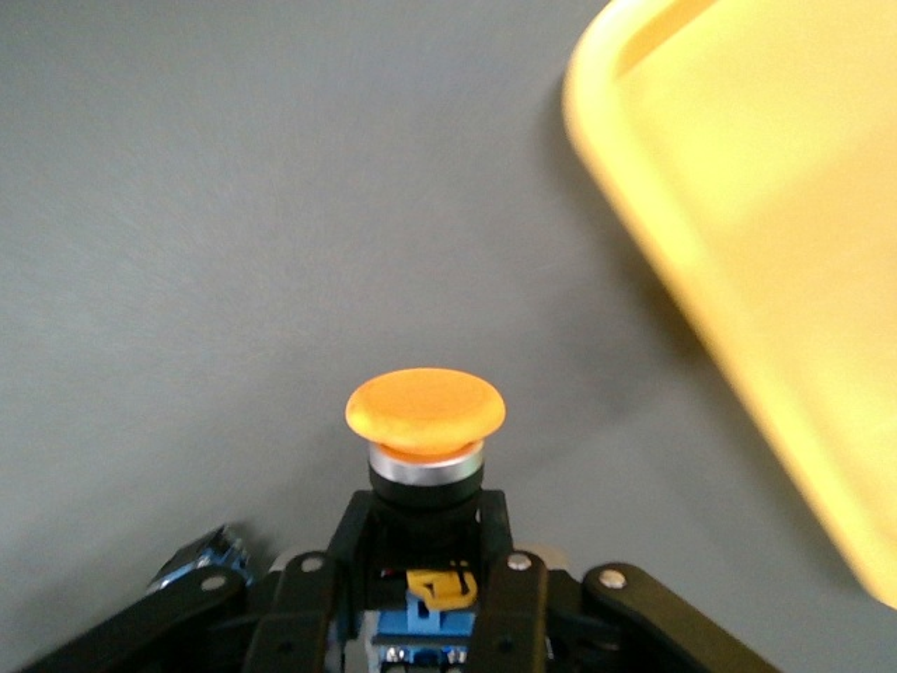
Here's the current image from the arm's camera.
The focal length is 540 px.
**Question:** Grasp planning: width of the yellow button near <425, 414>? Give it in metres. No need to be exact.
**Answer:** 0.04 metres

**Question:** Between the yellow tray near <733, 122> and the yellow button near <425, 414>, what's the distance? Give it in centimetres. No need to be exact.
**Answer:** 20 centimetres

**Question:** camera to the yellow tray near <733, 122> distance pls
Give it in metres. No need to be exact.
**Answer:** 0.23 metres

